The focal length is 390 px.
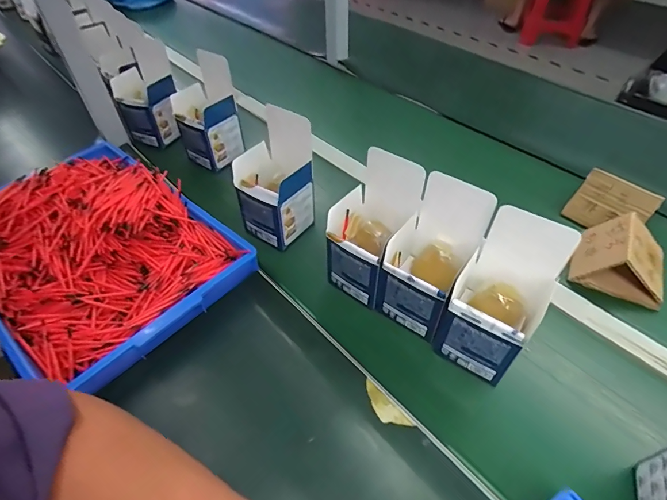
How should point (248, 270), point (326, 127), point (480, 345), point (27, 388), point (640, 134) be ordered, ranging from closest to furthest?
point (27, 388) → point (480, 345) → point (248, 270) → point (640, 134) → point (326, 127)

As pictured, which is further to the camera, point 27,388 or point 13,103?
point 13,103

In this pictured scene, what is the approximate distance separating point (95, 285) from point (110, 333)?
7.2cm

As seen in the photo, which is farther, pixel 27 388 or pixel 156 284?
pixel 156 284

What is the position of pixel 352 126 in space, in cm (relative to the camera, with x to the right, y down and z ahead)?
(6.1, -40.3, 128.8)

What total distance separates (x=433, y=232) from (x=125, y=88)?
0.675m

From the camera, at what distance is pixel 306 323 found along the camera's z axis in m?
0.508

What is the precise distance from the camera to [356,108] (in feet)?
4.058

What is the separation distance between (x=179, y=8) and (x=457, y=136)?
116.6 cm

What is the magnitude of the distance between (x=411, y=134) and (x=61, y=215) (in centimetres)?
98.6

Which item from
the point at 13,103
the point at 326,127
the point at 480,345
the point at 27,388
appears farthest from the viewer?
the point at 326,127

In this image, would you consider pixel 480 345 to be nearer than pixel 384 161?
Yes

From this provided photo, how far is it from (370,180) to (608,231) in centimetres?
35.1

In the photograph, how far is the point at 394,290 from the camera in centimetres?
47.9

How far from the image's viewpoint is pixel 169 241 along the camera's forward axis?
1.816 feet

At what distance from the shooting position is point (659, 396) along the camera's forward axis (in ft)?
1.841

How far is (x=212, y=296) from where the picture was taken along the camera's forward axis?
1.656 feet

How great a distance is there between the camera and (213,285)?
49.4 centimetres

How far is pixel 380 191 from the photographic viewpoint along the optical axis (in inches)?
20.41

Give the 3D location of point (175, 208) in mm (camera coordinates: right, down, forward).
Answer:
(-231, -60, 576)

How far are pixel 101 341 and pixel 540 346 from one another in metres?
0.534

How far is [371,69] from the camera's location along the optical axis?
1.086 metres

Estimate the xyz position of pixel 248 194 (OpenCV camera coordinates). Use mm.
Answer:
(-122, -79, 562)
